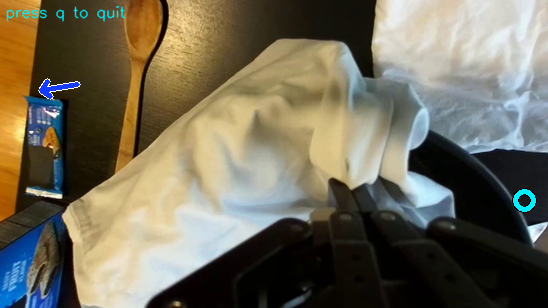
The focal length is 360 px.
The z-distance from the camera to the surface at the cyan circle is forty-eight centimetres.
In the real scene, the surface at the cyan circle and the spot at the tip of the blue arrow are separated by sixty-seven centimetres, point to point.
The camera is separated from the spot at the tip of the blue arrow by forty-nine centimetres.
